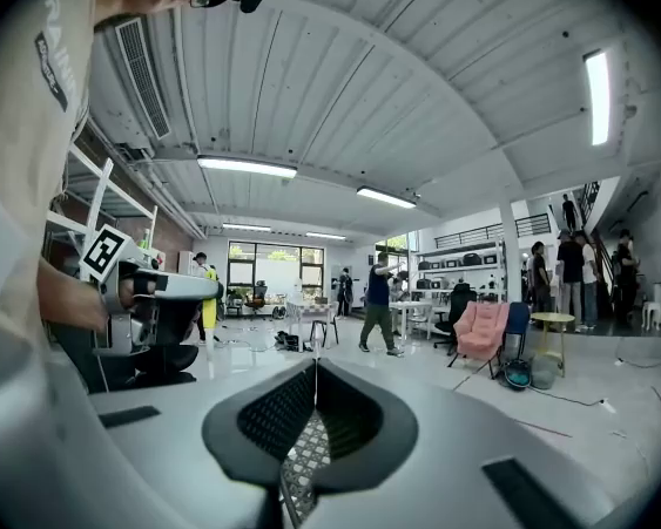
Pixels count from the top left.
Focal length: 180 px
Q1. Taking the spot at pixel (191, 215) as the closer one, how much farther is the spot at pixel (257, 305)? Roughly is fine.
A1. About 1.2 m further away.

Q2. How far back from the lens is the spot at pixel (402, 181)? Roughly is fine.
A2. That's 2.8 m.

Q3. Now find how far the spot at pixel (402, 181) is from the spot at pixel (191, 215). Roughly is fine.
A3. About 4.9 m, straight-line.

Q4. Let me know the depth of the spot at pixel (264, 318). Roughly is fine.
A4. About 5.0 m from the camera.

